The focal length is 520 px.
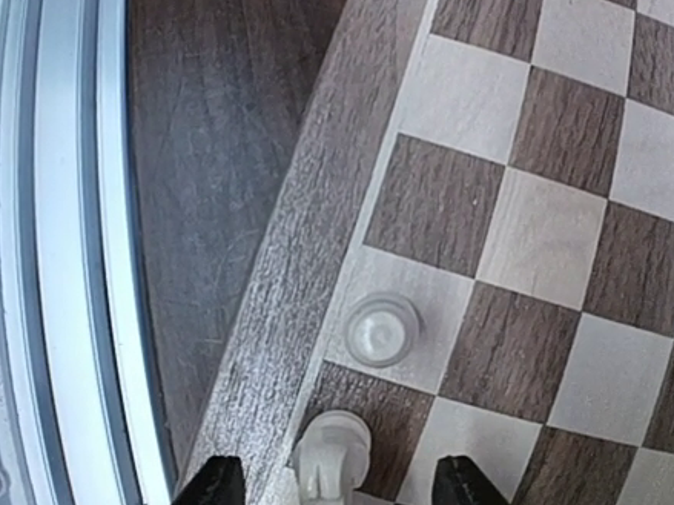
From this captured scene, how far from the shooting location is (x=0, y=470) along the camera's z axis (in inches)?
6.15

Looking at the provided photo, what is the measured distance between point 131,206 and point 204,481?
106mm

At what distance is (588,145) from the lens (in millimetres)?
127

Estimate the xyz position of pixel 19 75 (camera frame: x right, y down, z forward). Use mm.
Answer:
(-126, -67, 171)

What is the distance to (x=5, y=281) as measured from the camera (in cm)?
16.4

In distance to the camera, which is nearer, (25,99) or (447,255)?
(447,255)

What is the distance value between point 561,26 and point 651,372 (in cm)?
9.9

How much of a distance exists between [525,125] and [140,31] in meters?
0.137

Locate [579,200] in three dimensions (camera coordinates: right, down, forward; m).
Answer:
(0.064, -0.013, 0.126)

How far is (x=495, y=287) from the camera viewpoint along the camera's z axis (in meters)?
0.127

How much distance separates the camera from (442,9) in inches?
5.28

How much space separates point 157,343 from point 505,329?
0.344ft

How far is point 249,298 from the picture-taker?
13.2cm

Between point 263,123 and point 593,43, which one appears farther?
point 263,123

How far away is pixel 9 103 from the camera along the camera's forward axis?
0.170m

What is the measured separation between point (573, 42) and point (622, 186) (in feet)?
0.142

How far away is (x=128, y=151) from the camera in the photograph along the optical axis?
165 mm

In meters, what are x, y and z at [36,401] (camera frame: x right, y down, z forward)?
(-0.106, 0.055, 0.159)

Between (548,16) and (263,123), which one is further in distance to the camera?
(263,123)

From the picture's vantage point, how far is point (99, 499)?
0.155m
